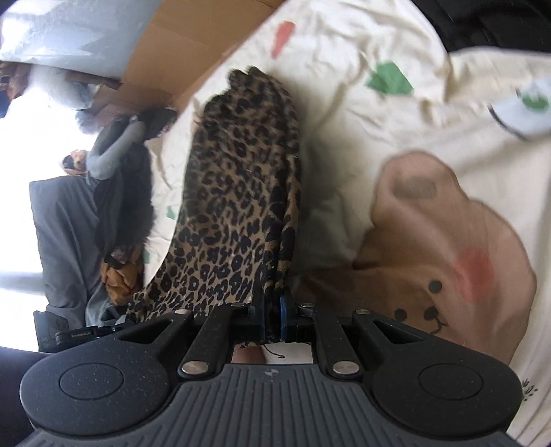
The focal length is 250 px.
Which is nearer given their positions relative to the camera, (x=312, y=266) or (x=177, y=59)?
(x=312, y=266)

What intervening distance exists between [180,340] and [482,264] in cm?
17.8

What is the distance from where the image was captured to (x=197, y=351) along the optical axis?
0.063m

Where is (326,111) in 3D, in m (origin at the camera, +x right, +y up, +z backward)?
(0.059, 0.133, -0.255)

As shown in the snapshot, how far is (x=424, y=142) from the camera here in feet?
0.525

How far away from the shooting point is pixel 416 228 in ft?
0.540

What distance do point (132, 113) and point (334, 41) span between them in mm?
845

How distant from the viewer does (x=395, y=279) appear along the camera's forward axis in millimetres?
181

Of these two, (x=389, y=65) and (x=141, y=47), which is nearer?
(x=389, y=65)

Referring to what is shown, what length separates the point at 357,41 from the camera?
0.716 feet

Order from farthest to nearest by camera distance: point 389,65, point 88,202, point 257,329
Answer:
1. point 88,202
2. point 389,65
3. point 257,329

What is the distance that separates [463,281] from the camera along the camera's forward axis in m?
0.133

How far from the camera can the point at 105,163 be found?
2.274ft

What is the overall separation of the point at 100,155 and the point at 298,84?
760 millimetres

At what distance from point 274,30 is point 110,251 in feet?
2.235

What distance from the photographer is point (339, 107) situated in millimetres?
247

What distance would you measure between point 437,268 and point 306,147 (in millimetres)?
187

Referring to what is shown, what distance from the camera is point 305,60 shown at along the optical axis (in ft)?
0.954

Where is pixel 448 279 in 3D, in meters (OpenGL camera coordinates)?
(0.120, -0.032, -0.144)

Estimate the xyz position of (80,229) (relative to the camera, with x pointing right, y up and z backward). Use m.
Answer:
(-0.706, 0.009, -0.744)

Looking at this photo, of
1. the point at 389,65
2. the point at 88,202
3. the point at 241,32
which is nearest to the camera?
the point at 389,65

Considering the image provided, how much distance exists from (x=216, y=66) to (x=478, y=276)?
701mm

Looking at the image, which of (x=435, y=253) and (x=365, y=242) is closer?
(x=435, y=253)
